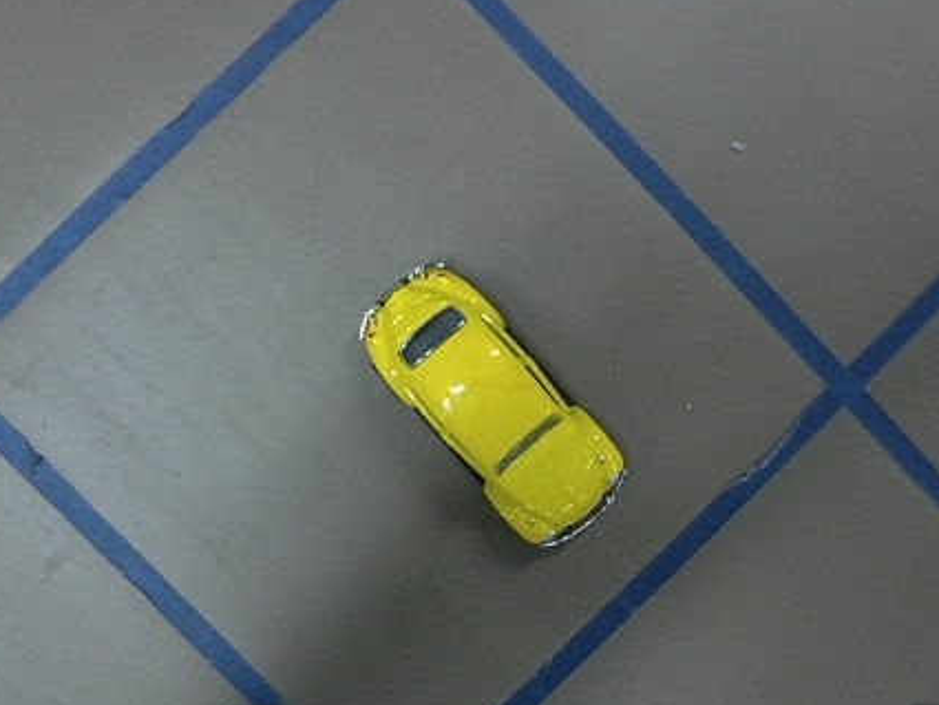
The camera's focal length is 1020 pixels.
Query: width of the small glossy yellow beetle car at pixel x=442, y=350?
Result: Approx. 4.1 centimeters
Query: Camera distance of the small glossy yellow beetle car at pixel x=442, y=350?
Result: Approx. 35.3 centimeters
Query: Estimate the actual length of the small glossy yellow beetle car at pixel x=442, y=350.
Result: Approx. 11.4 centimeters
